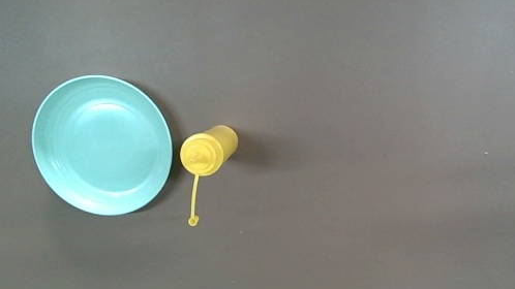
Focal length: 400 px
Not the length, the width: how wide is the mint-green plate @ column 101, row 138?
Options: 9.4 cm | 20.0 cm | 42.2 cm | 89.2 cm
20.0 cm
Give me the depth of the yellow squeeze bottle @ column 207, row 150.
Options: 43.2 cm | 78.8 cm | 23.6 cm
43.2 cm
